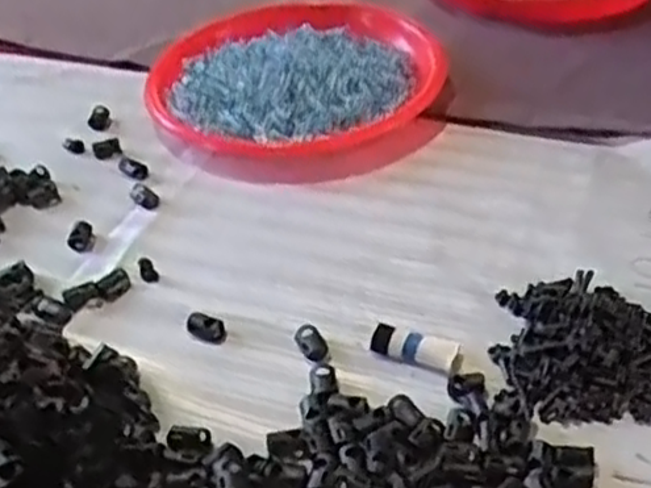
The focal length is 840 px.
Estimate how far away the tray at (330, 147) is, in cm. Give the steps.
Endpoints: (143, 88), (445, 86)
Real span ≈ 22.2 cm
Span in the image = √((445 − 143)² + (88 − 86)²) = 302 px
Depth = focal length × real span ÷ span in the image = 840 × 22.2 ÷ 302 = 61.7 cm
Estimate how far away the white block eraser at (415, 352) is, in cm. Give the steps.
Endpoints: (371, 335), (462, 362)
Real span ≈ 5.1 cm
Span in the image = √((462 − 371)² + (362 − 335)²) = 95 px
Depth = focal length × real span ÷ span in the image = 840 × 5.1 ÷ 95 = 45.1 cm
